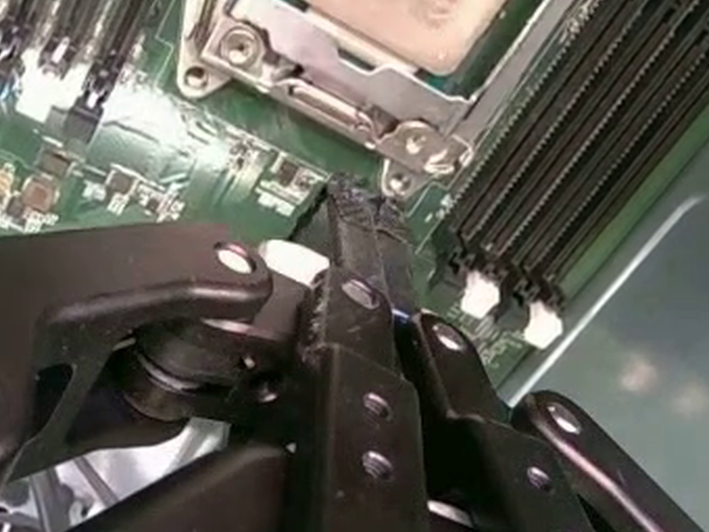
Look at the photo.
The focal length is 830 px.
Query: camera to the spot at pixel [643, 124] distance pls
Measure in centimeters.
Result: It's about 20.6 cm away.
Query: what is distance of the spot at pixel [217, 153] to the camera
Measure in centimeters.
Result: I'd say 19.9 cm.
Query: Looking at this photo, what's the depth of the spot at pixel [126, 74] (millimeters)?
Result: Looks like 186 mm.
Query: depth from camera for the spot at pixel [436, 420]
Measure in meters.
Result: About 0.109 m.
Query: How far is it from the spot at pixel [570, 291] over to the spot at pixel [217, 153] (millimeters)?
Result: roughly 101 mm
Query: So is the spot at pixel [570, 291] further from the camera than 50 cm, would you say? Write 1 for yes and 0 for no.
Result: 0
